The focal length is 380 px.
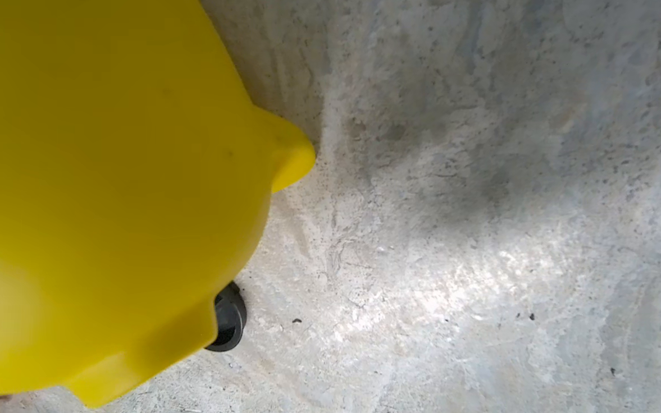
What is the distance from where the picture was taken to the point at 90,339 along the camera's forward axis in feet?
0.21

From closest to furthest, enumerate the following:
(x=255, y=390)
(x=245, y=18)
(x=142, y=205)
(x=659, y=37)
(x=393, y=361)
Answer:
(x=142, y=205), (x=659, y=37), (x=245, y=18), (x=393, y=361), (x=255, y=390)

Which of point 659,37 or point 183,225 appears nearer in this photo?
point 183,225

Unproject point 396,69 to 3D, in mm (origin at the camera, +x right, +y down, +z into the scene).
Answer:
(20, -38, 118)

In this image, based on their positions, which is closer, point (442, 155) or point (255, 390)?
point (442, 155)

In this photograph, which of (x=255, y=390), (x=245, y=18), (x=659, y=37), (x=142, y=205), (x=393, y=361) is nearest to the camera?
(x=142, y=205)

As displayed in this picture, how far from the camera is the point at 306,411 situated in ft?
0.59

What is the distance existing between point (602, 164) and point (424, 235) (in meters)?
0.05

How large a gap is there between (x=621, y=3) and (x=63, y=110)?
0.12 meters

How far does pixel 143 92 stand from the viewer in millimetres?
64

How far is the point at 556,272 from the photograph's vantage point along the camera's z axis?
0.12m

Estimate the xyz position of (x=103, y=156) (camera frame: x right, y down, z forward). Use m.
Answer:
(-0.036, -0.007, 0.060)

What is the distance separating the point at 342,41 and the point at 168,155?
0.07 m

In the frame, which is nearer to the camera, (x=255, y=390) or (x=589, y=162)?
(x=589, y=162)

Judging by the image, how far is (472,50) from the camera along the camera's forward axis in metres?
0.11

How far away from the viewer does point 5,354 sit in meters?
0.06

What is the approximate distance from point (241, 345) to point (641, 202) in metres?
0.16

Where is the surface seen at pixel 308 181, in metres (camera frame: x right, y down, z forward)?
(-0.008, -0.008, 0.139)

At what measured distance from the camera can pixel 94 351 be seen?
68 mm

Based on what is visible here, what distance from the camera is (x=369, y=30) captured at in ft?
0.38

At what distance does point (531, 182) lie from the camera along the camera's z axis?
11.8 cm

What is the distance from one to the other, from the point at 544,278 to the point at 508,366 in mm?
36

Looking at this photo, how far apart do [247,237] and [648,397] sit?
144 mm
